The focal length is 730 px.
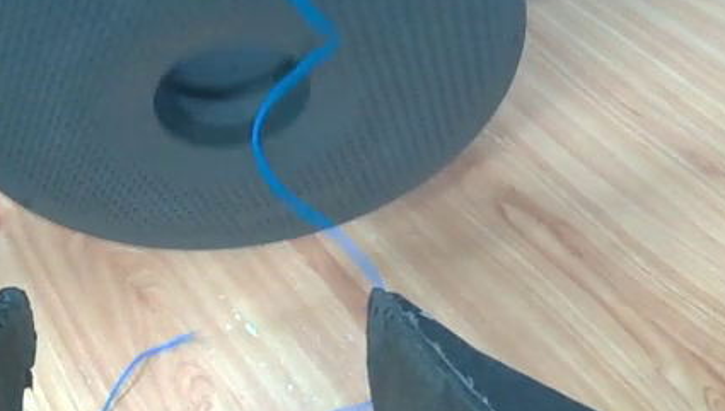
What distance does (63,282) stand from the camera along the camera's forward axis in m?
0.425

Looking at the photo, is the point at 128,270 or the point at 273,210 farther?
the point at 128,270

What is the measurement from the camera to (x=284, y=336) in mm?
393

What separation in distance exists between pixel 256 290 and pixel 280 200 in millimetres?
117

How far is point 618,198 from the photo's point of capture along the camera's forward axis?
39.6cm

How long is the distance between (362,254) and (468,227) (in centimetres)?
5.7

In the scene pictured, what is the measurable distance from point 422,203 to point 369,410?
114 millimetres

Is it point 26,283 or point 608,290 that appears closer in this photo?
point 608,290

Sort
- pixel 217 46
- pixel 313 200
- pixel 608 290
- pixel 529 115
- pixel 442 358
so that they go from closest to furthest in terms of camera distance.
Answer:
pixel 442 358
pixel 217 46
pixel 313 200
pixel 608 290
pixel 529 115

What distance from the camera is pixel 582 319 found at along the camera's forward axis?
37.5 cm

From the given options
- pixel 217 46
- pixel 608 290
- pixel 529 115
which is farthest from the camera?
pixel 529 115

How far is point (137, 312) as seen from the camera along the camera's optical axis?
16.16 inches

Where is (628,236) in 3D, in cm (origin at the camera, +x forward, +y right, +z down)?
(38.8, 12.7, 1.5)

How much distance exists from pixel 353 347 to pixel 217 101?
0.570 ft

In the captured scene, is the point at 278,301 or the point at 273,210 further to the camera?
the point at 278,301

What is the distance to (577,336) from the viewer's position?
37.2cm

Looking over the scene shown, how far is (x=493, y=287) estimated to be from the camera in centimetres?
38.7

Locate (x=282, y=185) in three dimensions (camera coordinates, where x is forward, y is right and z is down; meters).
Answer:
(0.293, -0.033, -0.008)

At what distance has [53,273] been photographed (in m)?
0.428

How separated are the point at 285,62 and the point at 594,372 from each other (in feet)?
0.719

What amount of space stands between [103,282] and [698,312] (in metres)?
0.311

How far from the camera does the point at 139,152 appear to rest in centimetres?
25.7

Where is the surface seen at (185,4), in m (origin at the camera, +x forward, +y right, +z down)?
(0.205, -0.051, -0.058)
